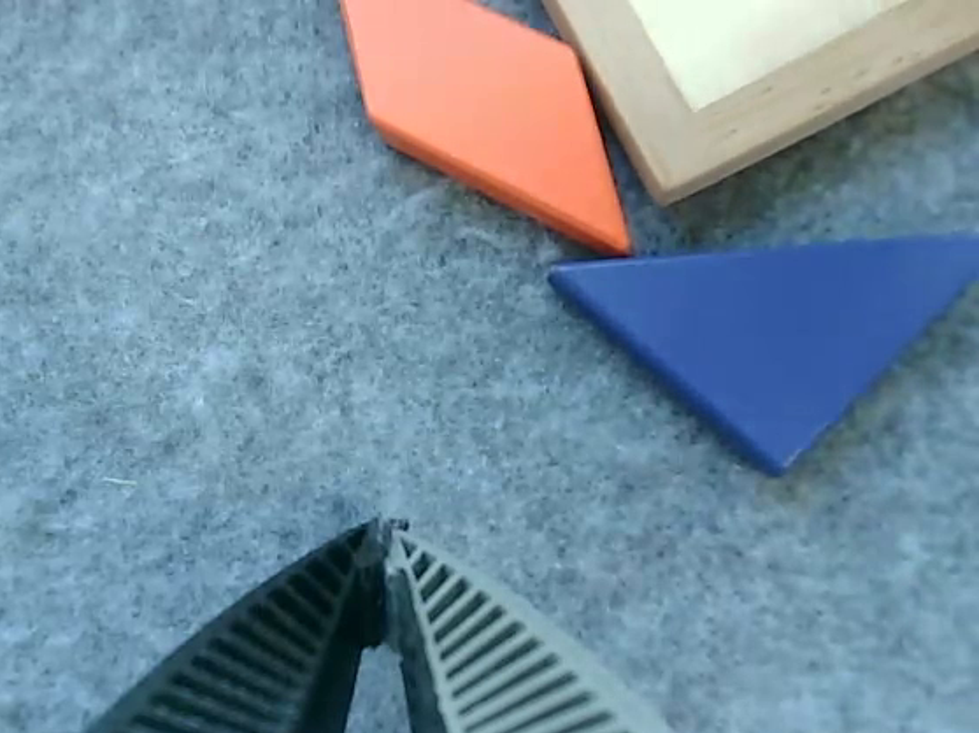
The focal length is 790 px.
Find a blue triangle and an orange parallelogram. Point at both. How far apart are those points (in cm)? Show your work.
Blue triangle: pixel (771, 341), depth ≈ 12.0 cm
Orange parallelogram: pixel (478, 95), depth ≈ 13.0 cm
Offset in the image plane ≈ 6.0 cm
Depth offset = 13.0 - 12.0 = 1.0 cm
Total distance = √(offset in the image plane² + depth offset²) = √(6.0² + 1.0²) = 6.1 cm
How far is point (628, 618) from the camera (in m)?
0.129
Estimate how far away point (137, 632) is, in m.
0.143
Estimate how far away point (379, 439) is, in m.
0.138
